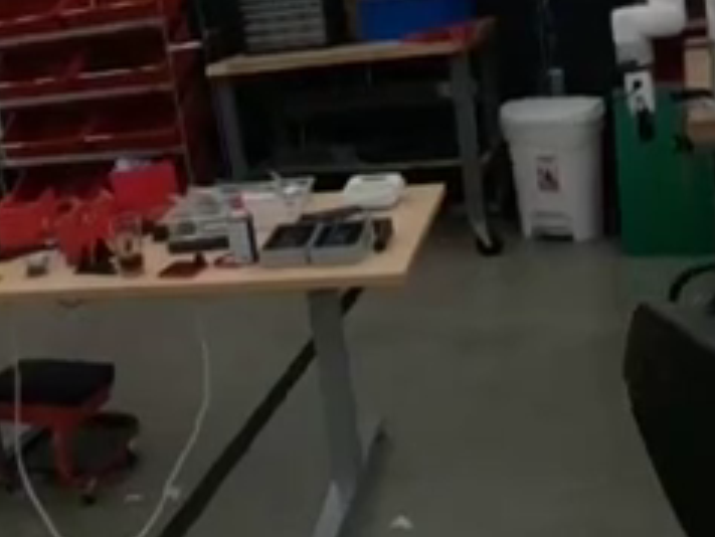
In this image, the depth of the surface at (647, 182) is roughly 4.31 meters.
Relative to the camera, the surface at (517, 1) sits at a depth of 5.03 meters.
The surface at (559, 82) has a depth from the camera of 5.06 meters.
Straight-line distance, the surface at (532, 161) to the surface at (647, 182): 0.63 meters.
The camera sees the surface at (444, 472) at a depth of 2.98 meters.
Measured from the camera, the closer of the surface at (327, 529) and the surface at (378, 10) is the surface at (327, 529).
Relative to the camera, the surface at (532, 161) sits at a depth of 4.78 meters.
